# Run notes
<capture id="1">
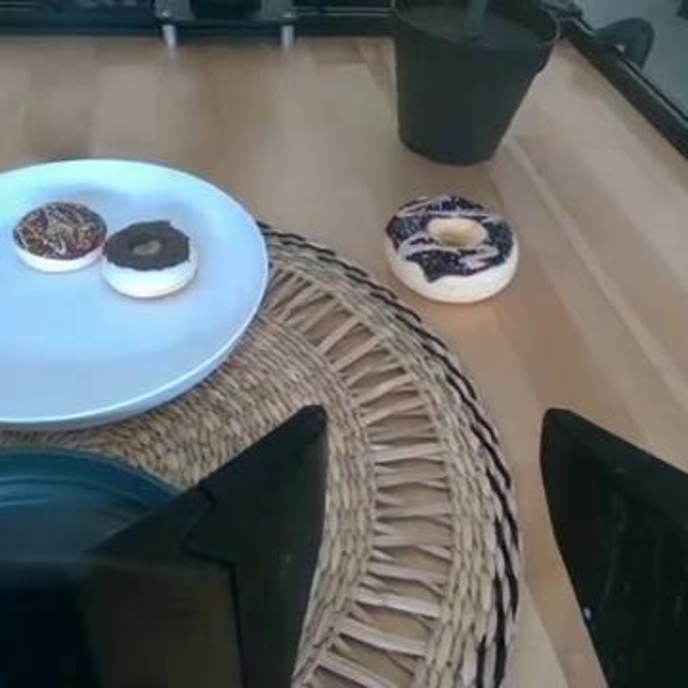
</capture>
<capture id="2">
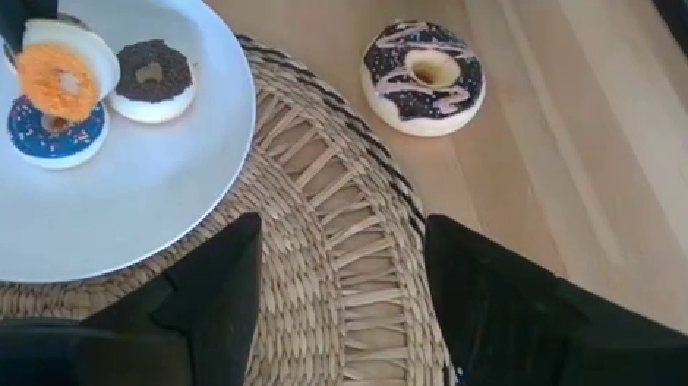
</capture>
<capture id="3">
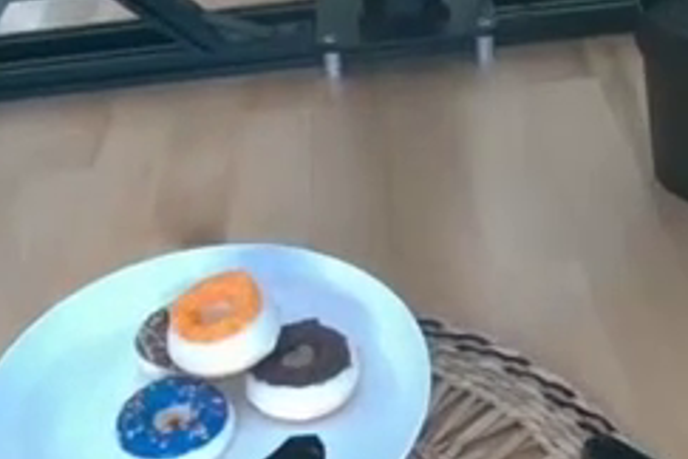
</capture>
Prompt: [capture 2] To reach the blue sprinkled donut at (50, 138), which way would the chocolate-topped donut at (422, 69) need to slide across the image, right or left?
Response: left

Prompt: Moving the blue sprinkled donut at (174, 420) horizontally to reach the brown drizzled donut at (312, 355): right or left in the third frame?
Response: right

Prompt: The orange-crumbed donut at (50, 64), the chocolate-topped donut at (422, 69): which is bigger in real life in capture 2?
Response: the chocolate-topped donut

